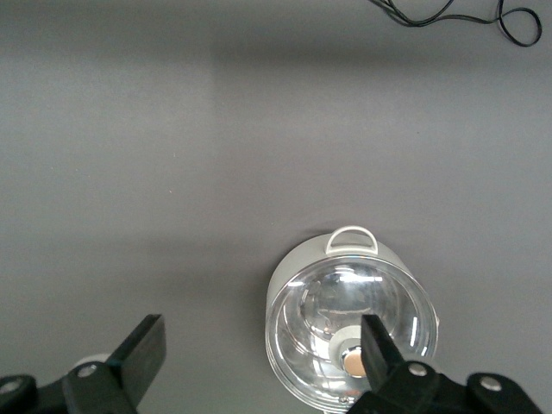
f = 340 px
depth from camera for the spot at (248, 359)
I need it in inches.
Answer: Approximately 24.3 inches.
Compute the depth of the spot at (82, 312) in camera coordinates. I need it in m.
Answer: Approximately 0.606 meters.
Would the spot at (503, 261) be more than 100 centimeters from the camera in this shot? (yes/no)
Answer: No.
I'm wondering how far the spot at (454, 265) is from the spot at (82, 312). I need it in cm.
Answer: Approximately 67.4 centimeters.
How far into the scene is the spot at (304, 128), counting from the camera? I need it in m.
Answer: Approximately 0.548 meters.
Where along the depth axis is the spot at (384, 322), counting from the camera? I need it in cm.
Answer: Approximately 56.2 centimeters.
